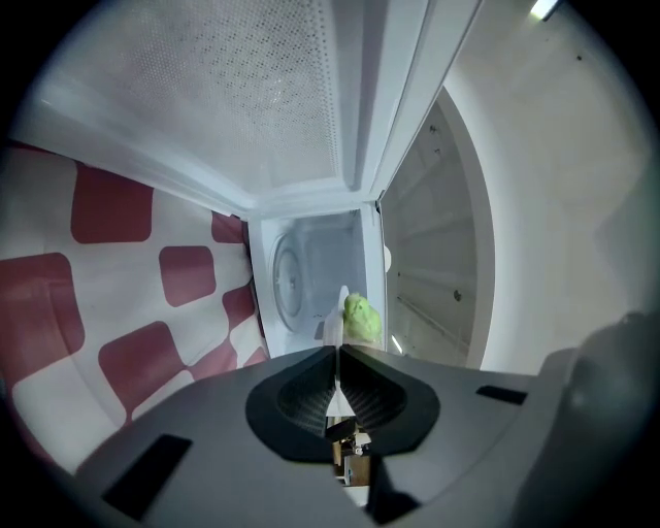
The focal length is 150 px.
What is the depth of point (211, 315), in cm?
17.6
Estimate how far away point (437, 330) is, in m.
2.903
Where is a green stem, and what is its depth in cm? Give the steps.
Pixel: (361, 318)
Edge pixels: (343, 318), (380, 318)
Size in the image = 380 − 343 = 37 px
Physical size ≈ 2.8 cm
Depth = focal length × physical size / size in the image = 150 × 2.8 / 37 = 11.4 cm
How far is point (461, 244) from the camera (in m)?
2.226
